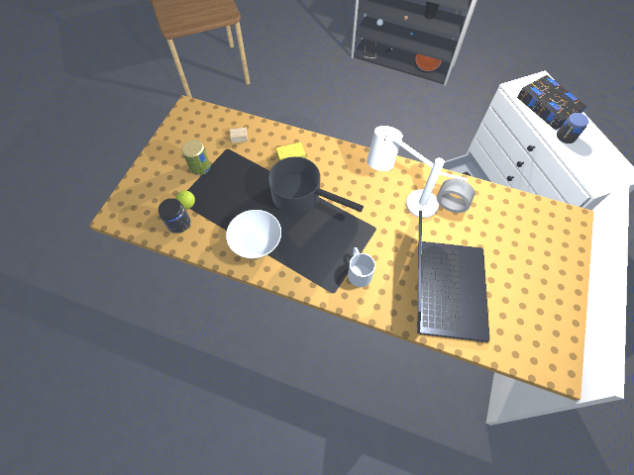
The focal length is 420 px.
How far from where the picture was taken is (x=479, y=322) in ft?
4.056

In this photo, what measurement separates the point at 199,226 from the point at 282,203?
0.947ft

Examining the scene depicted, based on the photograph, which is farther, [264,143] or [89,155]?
[89,155]

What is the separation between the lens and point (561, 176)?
1748 mm

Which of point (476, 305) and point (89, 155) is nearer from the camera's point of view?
point (476, 305)

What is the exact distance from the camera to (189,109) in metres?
1.645

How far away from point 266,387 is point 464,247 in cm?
105.8

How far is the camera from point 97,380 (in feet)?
6.113

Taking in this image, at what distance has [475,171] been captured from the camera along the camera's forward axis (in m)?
2.380

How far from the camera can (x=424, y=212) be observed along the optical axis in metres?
1.410

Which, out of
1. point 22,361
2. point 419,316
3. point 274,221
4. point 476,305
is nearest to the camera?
point 419,316

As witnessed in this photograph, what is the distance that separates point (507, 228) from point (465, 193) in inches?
10.76

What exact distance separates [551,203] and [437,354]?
0.844 metres

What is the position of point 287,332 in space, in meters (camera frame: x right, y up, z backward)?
(-0.136, -0.445, -1.963)

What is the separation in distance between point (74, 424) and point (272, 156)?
1.406 meters

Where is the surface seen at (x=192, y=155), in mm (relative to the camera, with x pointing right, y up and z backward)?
(-413, 272, -1401)

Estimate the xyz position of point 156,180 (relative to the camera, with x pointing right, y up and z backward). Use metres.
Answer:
(-0.568, 0.201, -1.487)

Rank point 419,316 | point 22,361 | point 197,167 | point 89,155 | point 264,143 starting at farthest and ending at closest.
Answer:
point 89,155 → point 22,361 → point 264,143 → point 197,167 → point 419,316

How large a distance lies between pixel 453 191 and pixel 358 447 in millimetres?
1145

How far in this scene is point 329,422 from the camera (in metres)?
1.785

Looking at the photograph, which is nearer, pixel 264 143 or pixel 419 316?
pixel 419 316

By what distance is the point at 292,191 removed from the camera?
1460 mm

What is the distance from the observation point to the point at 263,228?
4.554 ft
